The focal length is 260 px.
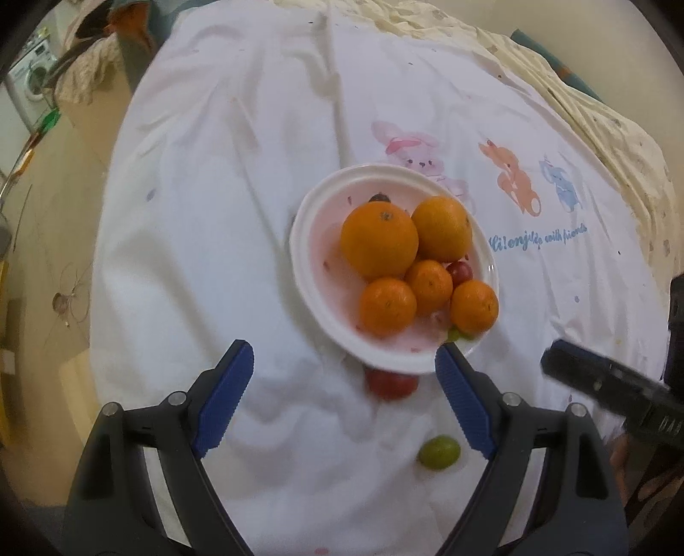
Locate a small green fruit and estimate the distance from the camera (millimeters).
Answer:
[440, 451], 160 millimeters

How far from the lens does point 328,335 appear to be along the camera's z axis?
0.173 metres

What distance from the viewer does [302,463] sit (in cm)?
14.8

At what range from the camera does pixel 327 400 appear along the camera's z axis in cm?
17.3

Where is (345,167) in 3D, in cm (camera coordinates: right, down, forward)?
(0.1, -11.0, 25.4)

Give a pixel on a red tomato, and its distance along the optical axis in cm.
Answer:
[461,272], 21.9 cm

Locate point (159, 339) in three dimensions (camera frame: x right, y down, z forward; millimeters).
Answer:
(-128, 45, 146)

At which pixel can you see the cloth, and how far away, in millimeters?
(213, 214), 191 millimeters

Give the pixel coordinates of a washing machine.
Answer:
(30, 81)

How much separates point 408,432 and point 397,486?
1.87 inches

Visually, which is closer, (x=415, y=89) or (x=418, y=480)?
(x=418, y=480)

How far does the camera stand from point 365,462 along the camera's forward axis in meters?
0.160

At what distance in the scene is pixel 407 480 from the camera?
0.518 feet

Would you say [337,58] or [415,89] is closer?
[337,58]

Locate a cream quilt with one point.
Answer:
(597, 119)

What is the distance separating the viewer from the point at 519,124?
395 mm

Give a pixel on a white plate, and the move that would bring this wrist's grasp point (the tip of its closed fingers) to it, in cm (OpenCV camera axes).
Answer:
(318,273), offset (-2.0, -3.6, 7.7)

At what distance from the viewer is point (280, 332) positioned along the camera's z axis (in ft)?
0.589

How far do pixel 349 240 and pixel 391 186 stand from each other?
0.319ft

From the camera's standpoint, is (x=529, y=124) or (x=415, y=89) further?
(x=529, y=124)

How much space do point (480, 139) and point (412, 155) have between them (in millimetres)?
151

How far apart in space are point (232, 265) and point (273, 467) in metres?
0.148

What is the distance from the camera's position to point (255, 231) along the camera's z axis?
0.662 feet
